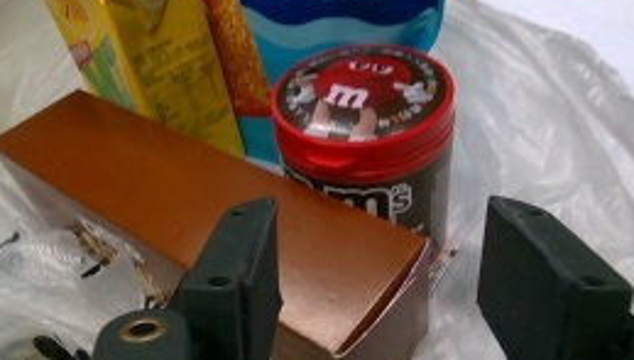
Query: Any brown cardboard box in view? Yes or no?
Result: yes
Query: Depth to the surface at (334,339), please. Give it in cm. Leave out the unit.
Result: 13.6
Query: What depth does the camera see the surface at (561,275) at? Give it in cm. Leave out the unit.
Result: 7.3
